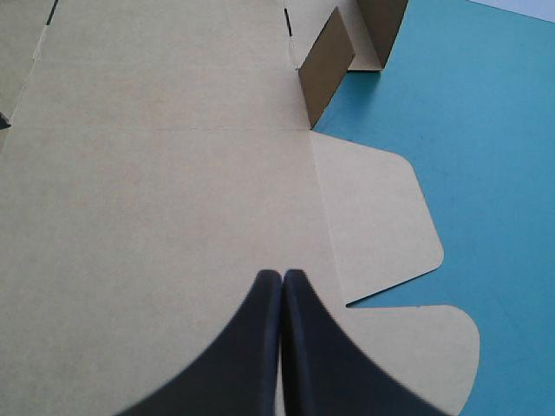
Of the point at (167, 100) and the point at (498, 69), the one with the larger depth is the point at (498, 69).
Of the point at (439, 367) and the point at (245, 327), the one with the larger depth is the point at (439, 367).
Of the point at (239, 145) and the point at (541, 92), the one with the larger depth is the point at (541, 92).
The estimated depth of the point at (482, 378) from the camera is 31.0 centimeters.
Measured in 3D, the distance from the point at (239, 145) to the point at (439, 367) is 24.9 centimeters.
